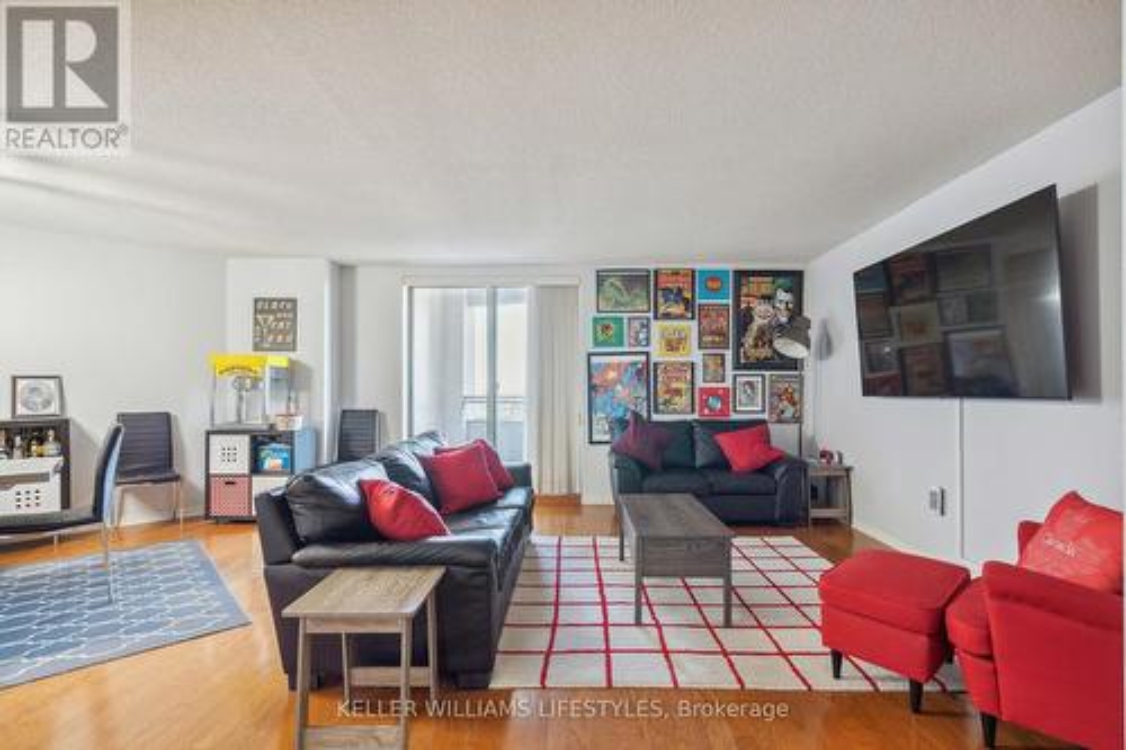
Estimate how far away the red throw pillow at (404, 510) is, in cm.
238.9
